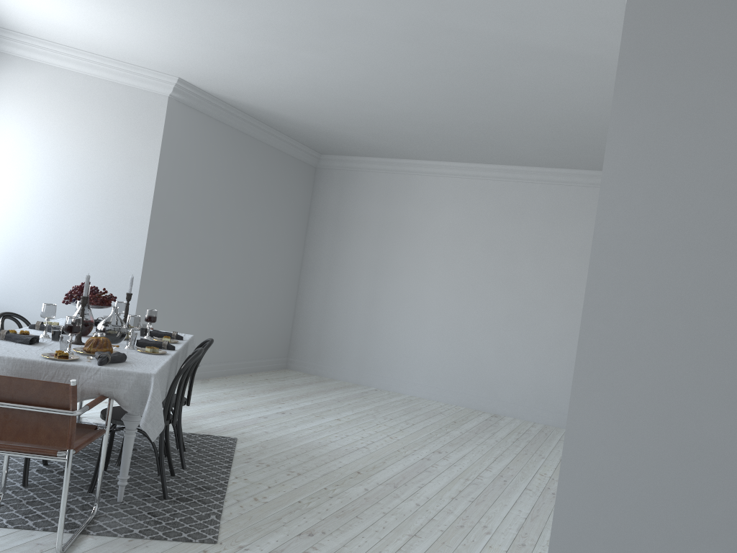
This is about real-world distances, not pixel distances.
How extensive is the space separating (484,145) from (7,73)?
16.9 feet

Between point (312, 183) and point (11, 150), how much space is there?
4538 mm

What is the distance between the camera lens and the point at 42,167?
6.32 m

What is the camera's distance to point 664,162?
6.46 feet

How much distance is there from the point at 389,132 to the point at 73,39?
354 centimetres

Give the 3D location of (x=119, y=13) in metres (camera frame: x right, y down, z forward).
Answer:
(-2.01, -2.13, 5.17)

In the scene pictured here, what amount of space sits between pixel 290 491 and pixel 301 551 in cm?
94

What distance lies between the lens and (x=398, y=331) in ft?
30.3

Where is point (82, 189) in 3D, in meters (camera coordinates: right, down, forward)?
(-2.91, -0.89, 6.50)

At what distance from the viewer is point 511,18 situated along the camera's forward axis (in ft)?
13.9

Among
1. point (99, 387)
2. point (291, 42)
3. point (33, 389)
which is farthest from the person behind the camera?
point (291, 42)

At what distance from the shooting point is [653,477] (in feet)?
6.30

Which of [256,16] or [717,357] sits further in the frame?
[256,16]

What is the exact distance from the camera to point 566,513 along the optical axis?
2009mm

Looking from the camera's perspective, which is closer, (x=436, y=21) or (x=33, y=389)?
(x=33, y=389)

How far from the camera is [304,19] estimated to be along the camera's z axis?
474 centimetres

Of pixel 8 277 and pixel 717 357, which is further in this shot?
pixel 8 277

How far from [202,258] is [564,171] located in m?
4.76

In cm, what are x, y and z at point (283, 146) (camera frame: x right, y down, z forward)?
(-119, -182, 892)

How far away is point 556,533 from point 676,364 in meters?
0.65

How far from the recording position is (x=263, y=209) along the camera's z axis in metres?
8.77

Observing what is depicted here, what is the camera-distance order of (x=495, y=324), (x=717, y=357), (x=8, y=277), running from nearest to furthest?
(x=717, y=357) < (x=8, y=277) < (x=495, y=324)

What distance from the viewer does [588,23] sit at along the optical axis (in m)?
4.13
